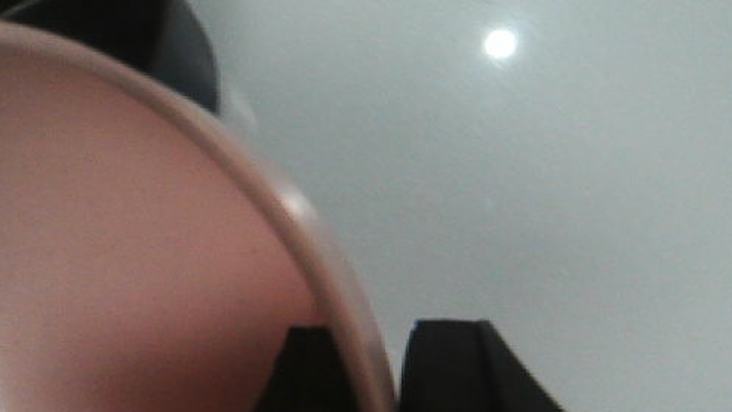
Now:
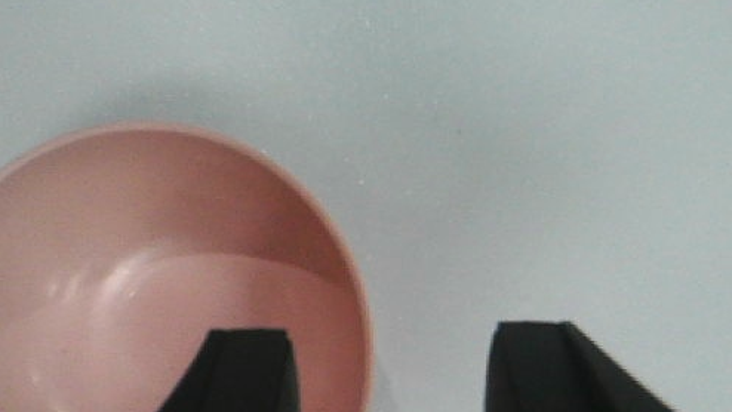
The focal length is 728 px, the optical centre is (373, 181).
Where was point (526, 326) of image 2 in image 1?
on the gripper
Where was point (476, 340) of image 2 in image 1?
out of view
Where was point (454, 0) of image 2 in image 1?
out of view
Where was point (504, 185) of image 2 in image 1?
out of view
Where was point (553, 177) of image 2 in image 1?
out of view
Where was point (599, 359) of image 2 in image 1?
on the gripper
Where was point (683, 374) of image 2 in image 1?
out of view
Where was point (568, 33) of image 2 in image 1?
out of view
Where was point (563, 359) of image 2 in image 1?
on the gripper
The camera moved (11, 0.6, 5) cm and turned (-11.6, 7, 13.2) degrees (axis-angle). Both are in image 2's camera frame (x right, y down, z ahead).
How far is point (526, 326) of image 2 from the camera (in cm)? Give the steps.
In image 1: it moves with the camera, so can't triangulate
Estimated depth ≈ 10.9 cm
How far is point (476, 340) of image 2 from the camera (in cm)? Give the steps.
In image 1: out of view, so can't triangulate
Estimated depth ≈ 26.1 cm
